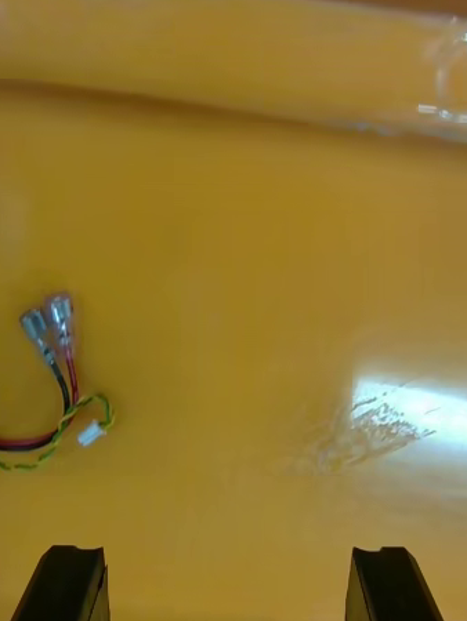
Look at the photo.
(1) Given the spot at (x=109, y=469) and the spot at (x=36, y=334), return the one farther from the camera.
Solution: spot at (x=109, y=469)
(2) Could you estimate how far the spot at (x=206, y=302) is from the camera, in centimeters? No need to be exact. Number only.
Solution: 17
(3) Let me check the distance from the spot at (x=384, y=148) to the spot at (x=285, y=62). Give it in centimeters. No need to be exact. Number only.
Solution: 8
